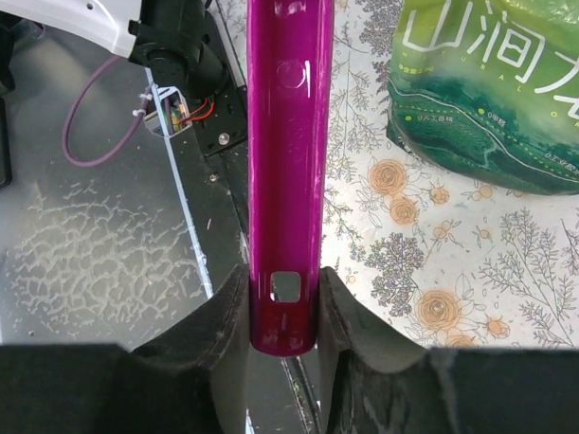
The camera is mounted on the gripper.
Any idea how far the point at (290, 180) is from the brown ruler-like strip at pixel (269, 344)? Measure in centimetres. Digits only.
not in frame
